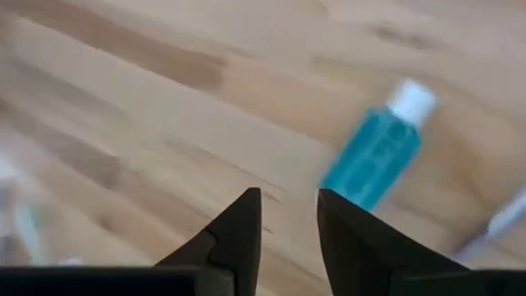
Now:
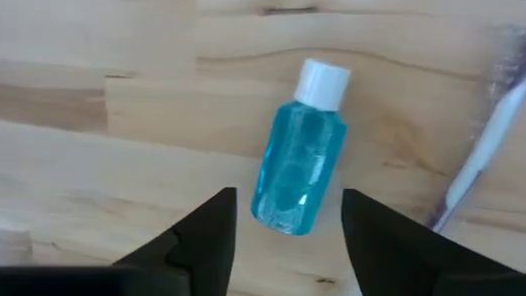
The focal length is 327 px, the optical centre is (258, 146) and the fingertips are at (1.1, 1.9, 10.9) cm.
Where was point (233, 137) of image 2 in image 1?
[323, 126]
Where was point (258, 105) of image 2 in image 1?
[351, 105]
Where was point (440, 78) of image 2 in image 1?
[512, 123]
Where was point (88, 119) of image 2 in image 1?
[204, 80]
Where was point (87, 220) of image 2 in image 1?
[174, 162]
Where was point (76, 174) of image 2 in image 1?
[178, 122]
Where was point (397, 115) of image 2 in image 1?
[466, 144]
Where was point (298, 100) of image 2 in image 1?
[388, 107]
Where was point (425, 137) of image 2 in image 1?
[484, 168]
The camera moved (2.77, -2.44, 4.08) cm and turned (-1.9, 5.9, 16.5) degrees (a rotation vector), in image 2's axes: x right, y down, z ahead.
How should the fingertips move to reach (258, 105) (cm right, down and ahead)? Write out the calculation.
In image 1: (351, 105)
Lens distortion: small
With the camera's turn undone = (351, 105) rotated by (1.9, -5.9, -16.5) degrees = (300, 75)
Parallax in x = 300 − 258 = 42 px
Pixels from centre = 300 − 258 = 42 px
Depth = (focal length × move right − pixels from centre × move ahead) / parallax = (327 × 2.77 − 42 × 4.08) / 42 = (905.79 − 171.36) / 42 = 734.43 / 42 = 17.5 cm
Right of the camera = (x − centre x) × depth / focal length = (258 − 258) × 17.5 / 327 = 0.0 cm
Down from the camera = (y − centre y) × depth / focal length = (105 − 146) × 17.5 / 327 = -2.2 cm
From the fingertips = (right, down, depth) − fingertips = (0.0, -2.2, 17.5) − (1.1, 1.9, 10.9) = (-1.1, -4.1, 6.6) cm
If I closed now, would that point be between the fingertips? no
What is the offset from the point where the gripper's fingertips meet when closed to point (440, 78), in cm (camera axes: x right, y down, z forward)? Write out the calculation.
In image 1: (512, 123)
Lens distortion: small
With the camera's turn undone = (512, 123) rotated by (1.9, -5.9, -16.5) degrees = (447, 52)
Parallax in y = 52 − 78 = -26 px
Pixels from centre = 52 − 146 = -94 px
Depth = (focal length × move down − pixels from centre × move ahead) / parallax = (327 × (-2.44) − (-94) × 4.08) / (-26) = (-797.88 − (-383.52)) / (-26) = -414.36 / (-26) = 15.9 cm
Right of the camera = (x − centre x) × depth / focal length = (440 − 258) × 15.9 / 327 = 8.8 cm
Down from the camera = (y − centre y) × depth / focal length = (78 − 146) × 15.9 / 327 = -3.3 cm
From the fingertips = (right, down, depth) − fingertips = (8.8, -3.3, 15.9) − (1.1, 1.9, 10.9) = (7.7, -5.2, 5.0) cm
If I closed now, would that point be between the fingertips? no
